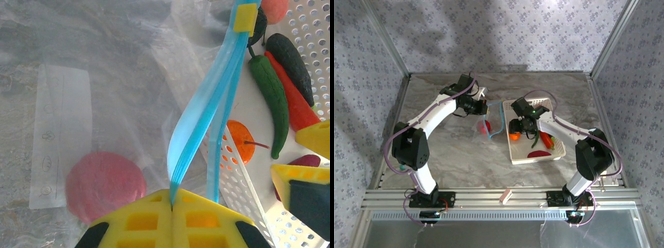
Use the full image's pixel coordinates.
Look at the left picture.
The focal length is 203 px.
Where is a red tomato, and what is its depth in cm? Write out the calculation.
Pixel: (105, 185)
Edge pixels: (66, 199), (136, 165)
Apparent size = sqrt((136 - 66)**2 + (199 - 165)**2) = 78 px
Real size ~ 7.9 cm
Distance = focal length * real size / apparent size = 203 * 7.9 / 78 = 20.6 cm
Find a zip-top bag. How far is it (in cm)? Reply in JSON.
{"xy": [93, 62], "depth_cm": 21.3}
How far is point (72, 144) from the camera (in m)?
0.20
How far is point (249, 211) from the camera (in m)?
0.24
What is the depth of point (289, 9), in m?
0.31
